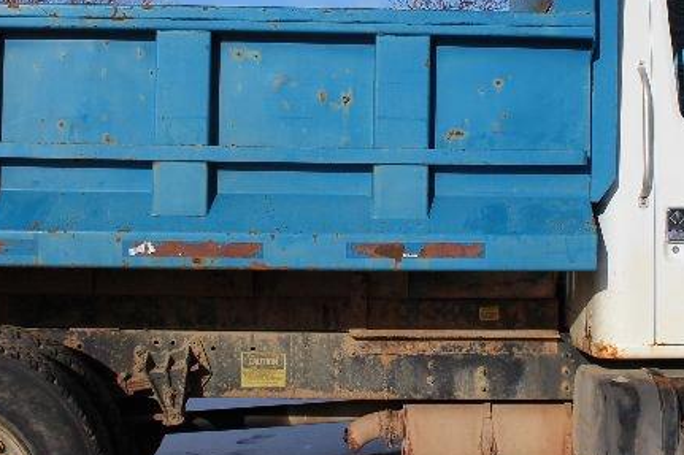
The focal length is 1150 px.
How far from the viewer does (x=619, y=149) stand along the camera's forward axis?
174 inches

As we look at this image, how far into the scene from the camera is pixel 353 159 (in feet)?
14.2

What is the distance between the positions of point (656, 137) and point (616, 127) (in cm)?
19

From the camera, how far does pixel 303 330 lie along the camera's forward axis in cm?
478

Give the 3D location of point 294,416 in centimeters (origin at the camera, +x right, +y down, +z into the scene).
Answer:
(-20, 83, 526)

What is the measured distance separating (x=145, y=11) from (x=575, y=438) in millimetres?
2376

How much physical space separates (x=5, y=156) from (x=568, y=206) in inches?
83.0

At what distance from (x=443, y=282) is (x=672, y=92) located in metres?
1.19

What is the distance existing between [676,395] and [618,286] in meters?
0.48

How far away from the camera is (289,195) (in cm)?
438

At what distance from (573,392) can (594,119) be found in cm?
113

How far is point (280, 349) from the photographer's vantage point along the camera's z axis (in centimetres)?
476

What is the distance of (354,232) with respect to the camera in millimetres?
4298

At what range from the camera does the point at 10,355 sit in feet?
14.7

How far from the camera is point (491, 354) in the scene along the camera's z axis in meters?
4.72

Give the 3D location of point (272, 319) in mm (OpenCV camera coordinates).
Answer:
(-276, 368, 4786)

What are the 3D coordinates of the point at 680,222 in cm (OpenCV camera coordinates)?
(132, -1, 443)

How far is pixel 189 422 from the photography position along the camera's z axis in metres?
5.19
